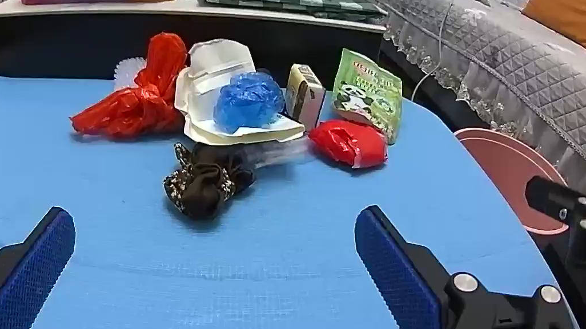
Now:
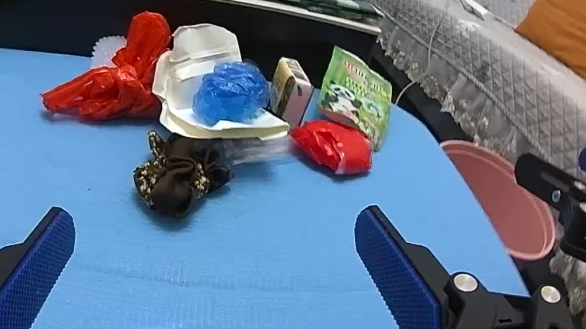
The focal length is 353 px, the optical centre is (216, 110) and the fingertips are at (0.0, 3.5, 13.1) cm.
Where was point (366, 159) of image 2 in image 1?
[381, 153]
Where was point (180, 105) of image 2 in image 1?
[202, 117]
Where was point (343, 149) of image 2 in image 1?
[358, 145]
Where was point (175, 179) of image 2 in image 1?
[203, 183]
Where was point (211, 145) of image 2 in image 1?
[233, 151]
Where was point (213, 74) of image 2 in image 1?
[230, 86]
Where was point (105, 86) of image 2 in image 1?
[130, 105]
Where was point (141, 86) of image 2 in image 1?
[164, 103]
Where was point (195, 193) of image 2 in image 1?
[222, 195]
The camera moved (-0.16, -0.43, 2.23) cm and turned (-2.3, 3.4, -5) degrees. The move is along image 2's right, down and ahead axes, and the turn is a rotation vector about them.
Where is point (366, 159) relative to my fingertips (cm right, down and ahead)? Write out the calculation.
Match in image 1: (381, 153)
Lens distortion: too large to triangulate
Depth ≈ 31.7 cm
Right of the camera ≈ 14.5 cm
Down from the camera ≈ 4.8 cm
Offset = (right, down, depth) - fingertips = (14.5, 4.8, 31.7) - (0.0, 3.5, 13.1) = (14.5, 1.3, 18.6) cm
Between the fingers? no
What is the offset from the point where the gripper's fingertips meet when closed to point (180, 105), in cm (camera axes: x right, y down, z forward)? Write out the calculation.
Match in image 1: (202, 117)
Lens distortion: small
With the camera's turn undone = (202, 117) rotated by (2.3, -3.4, 5) degrees = (181, 101)
Shift in y = 101 - 105 = -4 px, too small to triangulate
Depth ≈ 31.5 cm
Right of the camera = (x - centre x) × depth / focal length = (180 - 216) × 31.5 / 353 = -3.2 cm
Down from the camera = (y - centre y) × depth / focal length = (105 - 110) × 31.5 / 353 = -0.4 cm
Offset = (right, down, depth) - fingertips = (-3.2, -0.4, 31.5) - (0.0, 3.5, 13.1) = (-3.2, -3.9, 18.4) cm
Between the fingers? no
